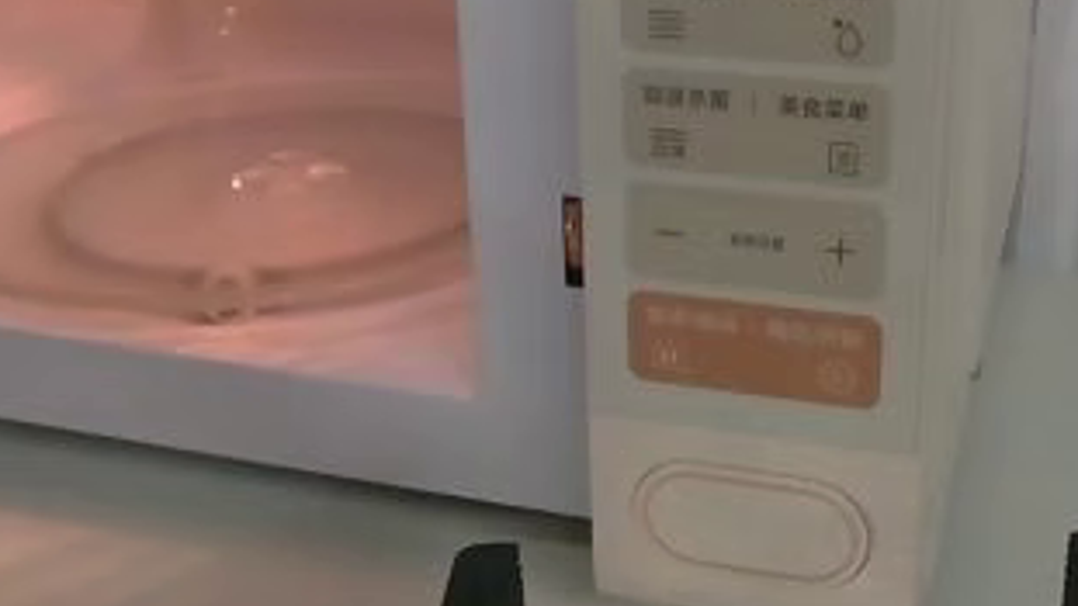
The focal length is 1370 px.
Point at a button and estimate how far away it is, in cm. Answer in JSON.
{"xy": [750, 521], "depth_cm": 32.9}
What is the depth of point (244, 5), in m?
0.67
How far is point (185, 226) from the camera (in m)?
0.48
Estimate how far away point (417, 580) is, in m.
0.37
